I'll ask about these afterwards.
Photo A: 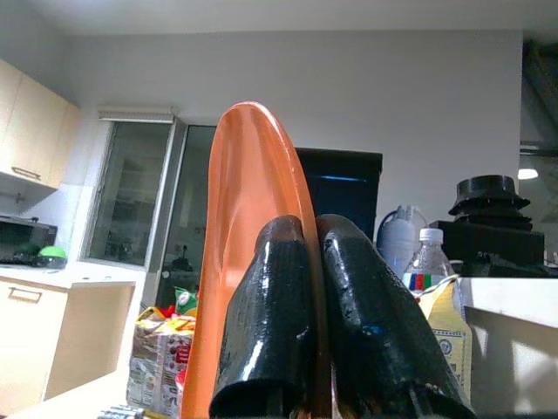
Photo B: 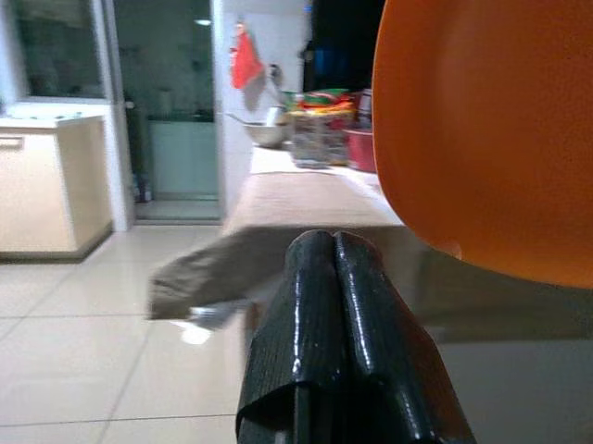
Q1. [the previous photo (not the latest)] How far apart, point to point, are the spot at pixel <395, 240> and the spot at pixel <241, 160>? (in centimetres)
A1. About 51.0 cm apart.

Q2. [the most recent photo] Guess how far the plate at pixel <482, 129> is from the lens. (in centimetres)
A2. The depth is 20.0 cm.

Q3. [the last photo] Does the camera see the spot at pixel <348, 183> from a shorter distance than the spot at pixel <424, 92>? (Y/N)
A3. N

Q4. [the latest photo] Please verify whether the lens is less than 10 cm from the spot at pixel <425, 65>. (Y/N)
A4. N

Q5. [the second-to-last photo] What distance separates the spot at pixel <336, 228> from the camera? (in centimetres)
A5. Looks like 8.1 cm.

